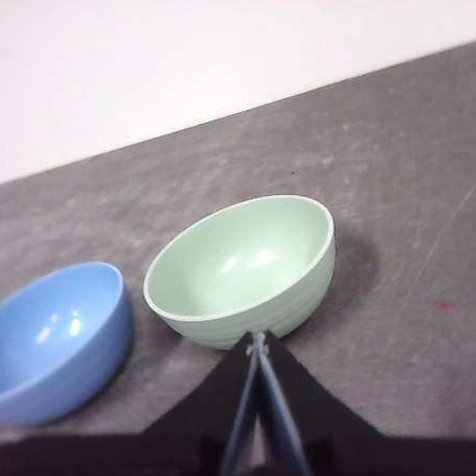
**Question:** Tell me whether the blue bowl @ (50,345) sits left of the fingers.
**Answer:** Yes.

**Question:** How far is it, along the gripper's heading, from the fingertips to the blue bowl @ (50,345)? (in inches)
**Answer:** About 8.8 in.

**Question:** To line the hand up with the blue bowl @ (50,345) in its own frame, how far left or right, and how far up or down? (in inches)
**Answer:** Left by 6.7 in, down by 5.6 in.

